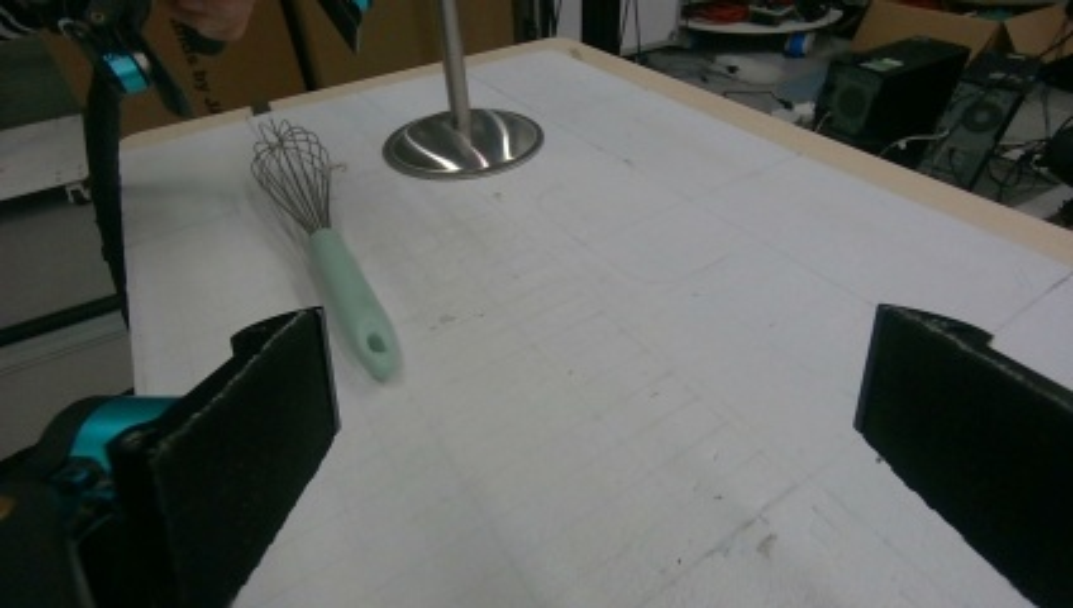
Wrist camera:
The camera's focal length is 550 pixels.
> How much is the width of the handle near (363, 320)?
1 inch.
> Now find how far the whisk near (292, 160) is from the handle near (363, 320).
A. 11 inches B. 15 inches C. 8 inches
A. 11 inches
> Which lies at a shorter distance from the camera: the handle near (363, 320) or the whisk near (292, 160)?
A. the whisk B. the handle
B. the handle
